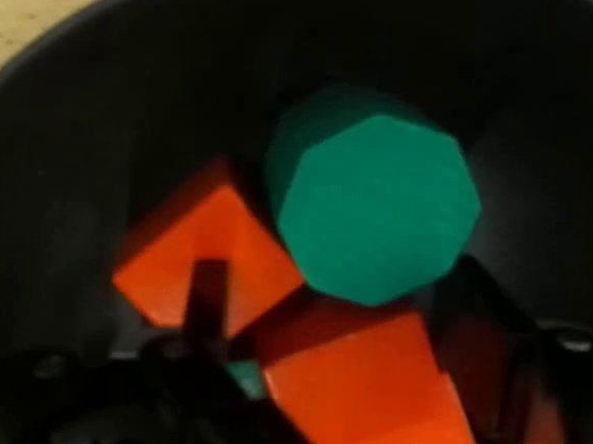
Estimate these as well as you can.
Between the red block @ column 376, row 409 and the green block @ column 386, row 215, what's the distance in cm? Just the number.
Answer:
4
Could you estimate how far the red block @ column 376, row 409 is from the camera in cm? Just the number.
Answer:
16
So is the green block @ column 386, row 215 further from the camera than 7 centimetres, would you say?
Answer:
Yes
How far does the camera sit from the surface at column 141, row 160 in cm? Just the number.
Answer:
17
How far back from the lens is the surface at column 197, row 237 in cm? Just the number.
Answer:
15
